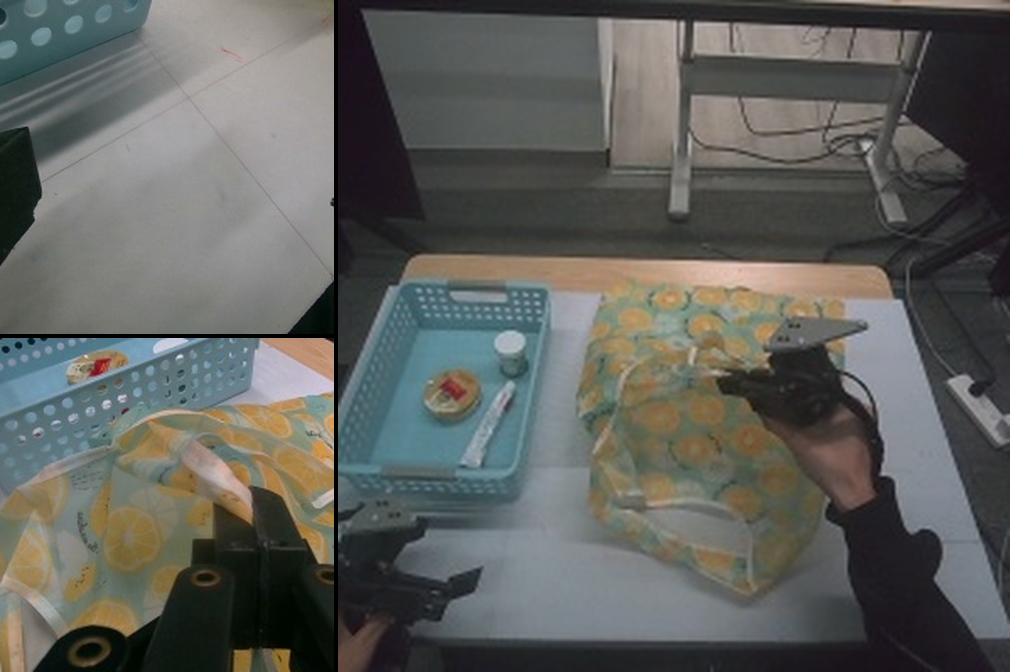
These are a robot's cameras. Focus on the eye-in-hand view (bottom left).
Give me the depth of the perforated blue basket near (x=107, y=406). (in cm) About 32.1 centimeters.
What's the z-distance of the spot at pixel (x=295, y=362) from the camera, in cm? About 41.6 centimeters.
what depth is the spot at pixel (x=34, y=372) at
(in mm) About 471 millimeters.
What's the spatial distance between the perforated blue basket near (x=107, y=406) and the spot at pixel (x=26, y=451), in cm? About 7.6 centimeters.
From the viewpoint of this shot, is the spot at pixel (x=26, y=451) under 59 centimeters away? Yes.
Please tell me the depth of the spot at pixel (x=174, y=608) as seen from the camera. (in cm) About 6.4 centimeters.
